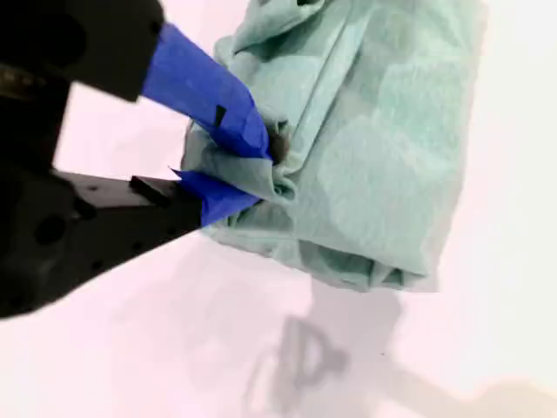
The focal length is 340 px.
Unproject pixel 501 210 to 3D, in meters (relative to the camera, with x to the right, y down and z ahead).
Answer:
(0.080, -0.001, 0.124)

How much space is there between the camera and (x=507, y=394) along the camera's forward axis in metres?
0.125

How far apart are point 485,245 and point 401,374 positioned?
0.215ft

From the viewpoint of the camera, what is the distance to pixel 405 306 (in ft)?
0.474

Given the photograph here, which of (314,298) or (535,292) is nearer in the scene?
(535,292)

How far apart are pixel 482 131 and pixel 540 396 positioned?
0.097 m

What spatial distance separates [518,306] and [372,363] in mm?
65

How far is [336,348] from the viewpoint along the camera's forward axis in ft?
0.542

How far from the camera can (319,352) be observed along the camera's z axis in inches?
6.72

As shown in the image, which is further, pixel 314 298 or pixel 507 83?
pixel 314 298

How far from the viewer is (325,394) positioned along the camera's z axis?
170 mm

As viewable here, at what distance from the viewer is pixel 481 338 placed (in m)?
0.128

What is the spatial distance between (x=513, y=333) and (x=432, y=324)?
0.028 meters

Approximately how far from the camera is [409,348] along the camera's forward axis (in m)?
0.144

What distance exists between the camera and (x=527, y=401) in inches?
4.78

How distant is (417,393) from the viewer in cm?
14.4

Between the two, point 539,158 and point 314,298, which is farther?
point 314,298

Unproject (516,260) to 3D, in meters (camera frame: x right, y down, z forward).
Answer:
(0.084, 0.017, 0.121)

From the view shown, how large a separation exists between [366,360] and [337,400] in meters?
0.029

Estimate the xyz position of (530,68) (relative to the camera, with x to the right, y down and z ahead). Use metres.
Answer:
(0.087, -0.051, 0.119)
